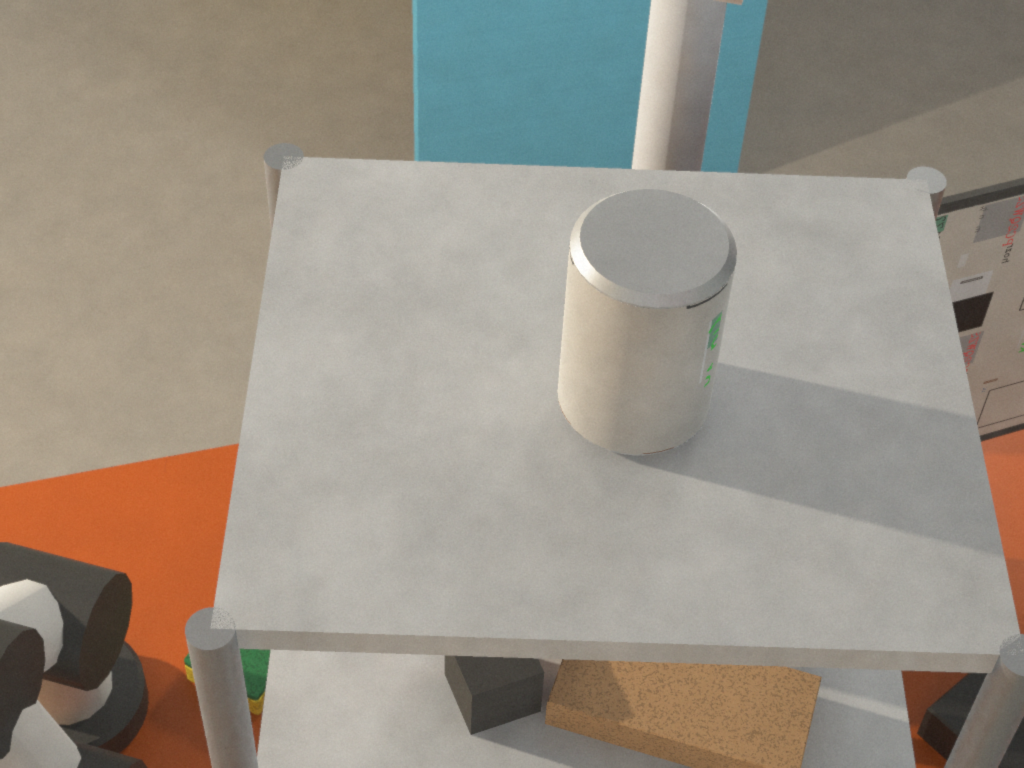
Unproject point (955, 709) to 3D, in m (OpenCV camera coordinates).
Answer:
(0.353, 0.259, 1.377)

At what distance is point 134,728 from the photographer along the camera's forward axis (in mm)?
1372

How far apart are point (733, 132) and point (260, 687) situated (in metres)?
1.903

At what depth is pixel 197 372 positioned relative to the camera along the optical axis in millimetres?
2815

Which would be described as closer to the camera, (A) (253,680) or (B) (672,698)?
(B) (672,698)

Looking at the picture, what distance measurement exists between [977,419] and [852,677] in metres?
0.532

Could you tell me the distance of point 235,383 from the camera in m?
2.803

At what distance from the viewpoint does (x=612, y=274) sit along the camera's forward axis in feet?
2.449

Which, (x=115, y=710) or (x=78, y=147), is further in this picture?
(x=78, y=147)

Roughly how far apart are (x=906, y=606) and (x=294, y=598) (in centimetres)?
27.2

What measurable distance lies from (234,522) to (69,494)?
0.798 m

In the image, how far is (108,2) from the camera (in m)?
3.444

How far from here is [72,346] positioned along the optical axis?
2.843 metres

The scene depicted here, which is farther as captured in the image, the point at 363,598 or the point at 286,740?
the point at 286,740

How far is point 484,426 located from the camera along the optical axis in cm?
83.1

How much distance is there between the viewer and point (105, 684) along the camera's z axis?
135.6 centimetres

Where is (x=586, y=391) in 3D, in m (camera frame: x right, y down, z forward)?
(0.034, 0.003, 0.798)
